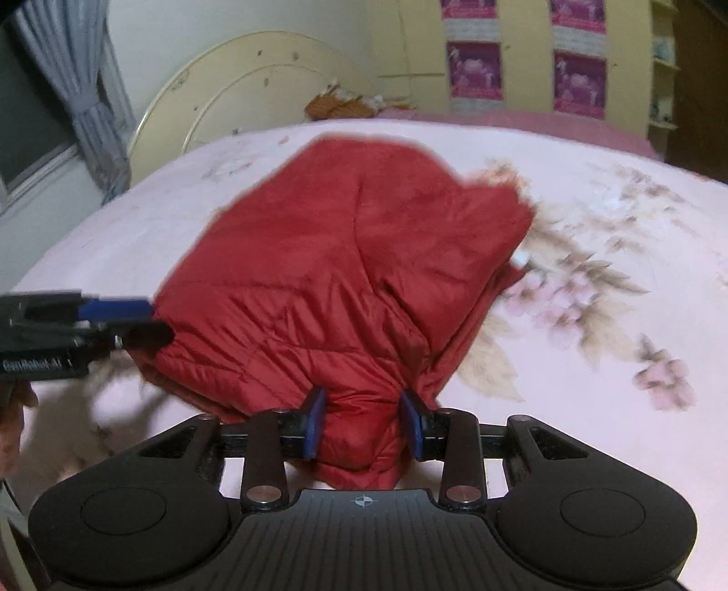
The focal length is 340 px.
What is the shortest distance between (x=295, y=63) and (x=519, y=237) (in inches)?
73.89

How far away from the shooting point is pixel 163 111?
3.122ft

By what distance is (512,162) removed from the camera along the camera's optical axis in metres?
0.414

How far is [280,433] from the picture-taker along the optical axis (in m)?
0.089

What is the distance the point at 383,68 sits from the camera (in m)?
2.100

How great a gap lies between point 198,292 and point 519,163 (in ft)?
1.428

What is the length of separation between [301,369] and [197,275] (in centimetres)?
12.9

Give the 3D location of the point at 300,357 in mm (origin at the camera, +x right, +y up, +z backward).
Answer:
(-28, -18, -144)

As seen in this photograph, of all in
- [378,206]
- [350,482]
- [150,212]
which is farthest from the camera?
[150,212]

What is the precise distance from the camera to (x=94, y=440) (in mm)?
188

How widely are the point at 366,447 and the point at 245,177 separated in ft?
1.725

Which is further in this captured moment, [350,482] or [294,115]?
[294,115]

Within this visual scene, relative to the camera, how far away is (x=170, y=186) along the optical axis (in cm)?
58.7

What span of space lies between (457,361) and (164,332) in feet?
0.587

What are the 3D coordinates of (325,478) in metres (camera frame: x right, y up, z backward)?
(-0.017, -0.067, -0.128)

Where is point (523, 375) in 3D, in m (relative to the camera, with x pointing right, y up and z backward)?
(0.096, -0.036, -0.188)

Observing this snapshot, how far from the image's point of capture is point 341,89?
174.2 cm

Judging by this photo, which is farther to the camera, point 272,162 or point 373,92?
point 373,92

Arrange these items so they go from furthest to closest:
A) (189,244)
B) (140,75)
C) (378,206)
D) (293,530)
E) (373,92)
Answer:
(373,92) → (140,75) → (189,244) → (378,206) → (293,530)

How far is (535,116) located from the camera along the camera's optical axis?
1502mm

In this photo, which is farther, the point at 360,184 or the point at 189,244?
the point at 189,244

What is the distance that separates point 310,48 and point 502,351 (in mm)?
2071

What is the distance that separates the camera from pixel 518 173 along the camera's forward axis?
0.388m
